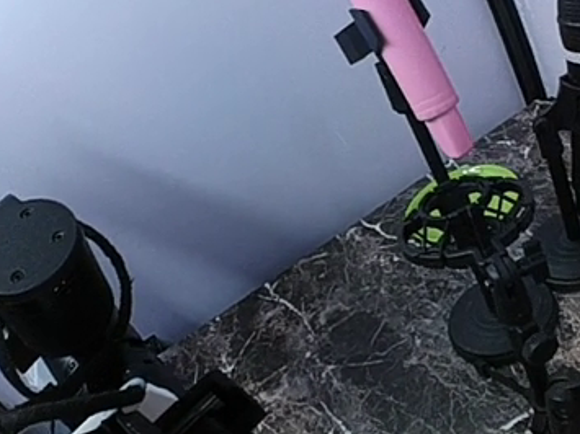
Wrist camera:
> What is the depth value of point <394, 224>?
74 cm.
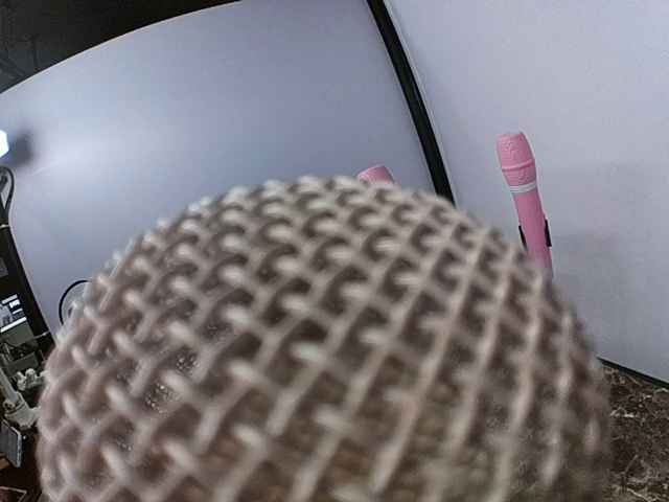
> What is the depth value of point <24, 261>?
60 cm.
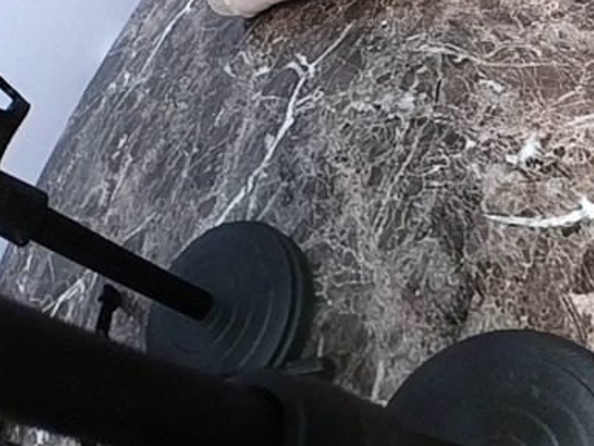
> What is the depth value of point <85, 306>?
39 cm.
